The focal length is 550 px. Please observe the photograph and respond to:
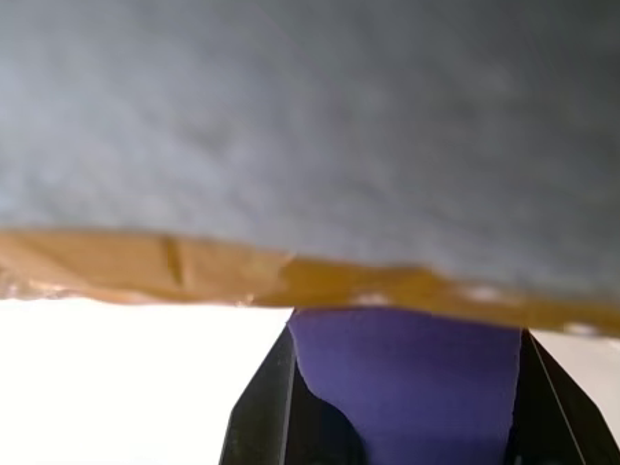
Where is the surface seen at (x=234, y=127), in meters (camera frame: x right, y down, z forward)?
(-0.008, -0.012, 0.061)

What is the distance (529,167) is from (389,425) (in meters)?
0.034

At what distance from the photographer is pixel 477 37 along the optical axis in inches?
2.19

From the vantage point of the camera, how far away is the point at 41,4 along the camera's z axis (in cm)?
6.1

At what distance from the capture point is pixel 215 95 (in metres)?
0.061

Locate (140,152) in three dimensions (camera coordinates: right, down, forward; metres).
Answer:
(-0.020, -0.009, 0.066)

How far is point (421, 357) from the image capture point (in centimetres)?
6.0

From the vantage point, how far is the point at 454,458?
6.2 centimetres

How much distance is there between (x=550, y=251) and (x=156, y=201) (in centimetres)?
4.9

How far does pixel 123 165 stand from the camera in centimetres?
6.7

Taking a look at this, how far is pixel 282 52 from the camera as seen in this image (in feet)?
0.192

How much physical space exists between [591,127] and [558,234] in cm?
1.4

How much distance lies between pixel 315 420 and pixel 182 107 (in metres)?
0.038

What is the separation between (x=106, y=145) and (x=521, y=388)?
0.056m

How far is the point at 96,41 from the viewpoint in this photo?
6.1 cm

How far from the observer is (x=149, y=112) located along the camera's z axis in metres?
0.063

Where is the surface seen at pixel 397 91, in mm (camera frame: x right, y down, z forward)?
(9, -15, 58)
